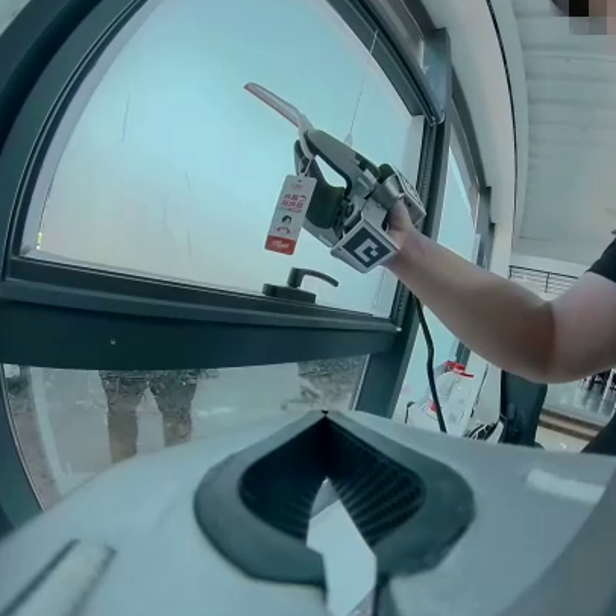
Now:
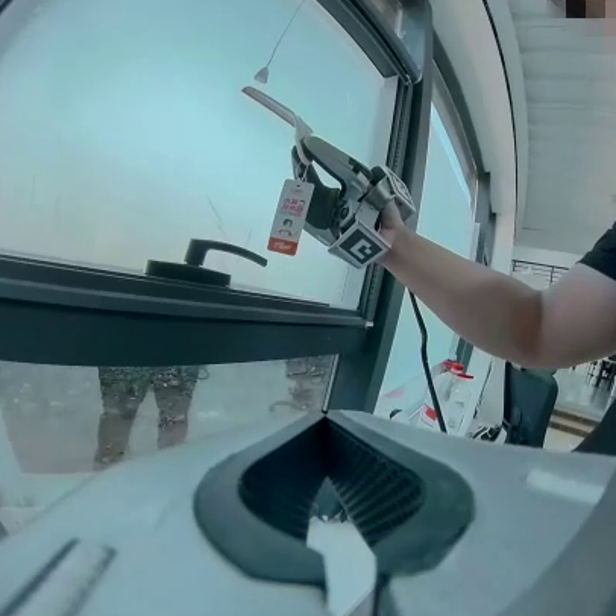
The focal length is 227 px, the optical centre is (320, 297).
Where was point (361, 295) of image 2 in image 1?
[393, 304]
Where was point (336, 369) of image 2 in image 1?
[365, 372]
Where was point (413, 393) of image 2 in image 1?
[417, 392]
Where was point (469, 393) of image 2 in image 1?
[469, 391]
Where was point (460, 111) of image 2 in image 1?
[467, 131]
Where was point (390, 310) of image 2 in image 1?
[414, 317]
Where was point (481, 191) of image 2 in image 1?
[482, 204]
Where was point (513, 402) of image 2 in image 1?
[509, 399]
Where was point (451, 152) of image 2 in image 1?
[455, 167]
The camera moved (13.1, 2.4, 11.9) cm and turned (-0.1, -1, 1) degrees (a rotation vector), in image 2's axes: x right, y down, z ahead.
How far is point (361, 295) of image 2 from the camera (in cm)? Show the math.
Match in image 1: (393, 304)
Lens distortion: small
Corrected for the turn = (393, 304) rotated by (0.1, 1, -1) degrees = (398, 302)
Disparity in x = 398 − 361 = 37 px
Pixels from centre = 398 − 320 = 78 px
Depth = (focal length × move right − pixels from centre × move ahead) / disparity = (227 × 13.1 − 78 × 11.9) / 37 = (2973.7 − 928.2) / 37 = 2045.5 / 37 = 55.3 cm
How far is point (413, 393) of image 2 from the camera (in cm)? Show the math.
Match in image 1: (417, 392)
Lens distortion: too large to triangulate
Depth by eye ≈ 121.0 cm
